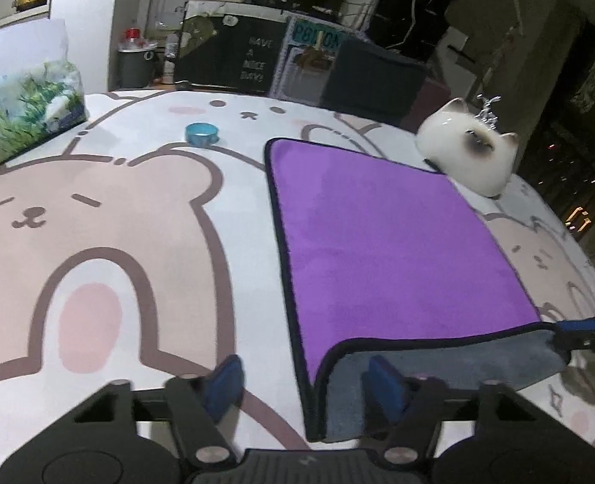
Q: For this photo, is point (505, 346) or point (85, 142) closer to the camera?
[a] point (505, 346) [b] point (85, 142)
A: a
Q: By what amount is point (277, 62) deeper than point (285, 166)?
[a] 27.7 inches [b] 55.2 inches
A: b
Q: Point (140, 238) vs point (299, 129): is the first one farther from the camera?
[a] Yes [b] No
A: b
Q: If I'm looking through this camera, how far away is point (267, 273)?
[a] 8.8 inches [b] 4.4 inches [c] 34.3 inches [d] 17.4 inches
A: a
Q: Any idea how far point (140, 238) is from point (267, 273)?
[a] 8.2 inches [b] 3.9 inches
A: b
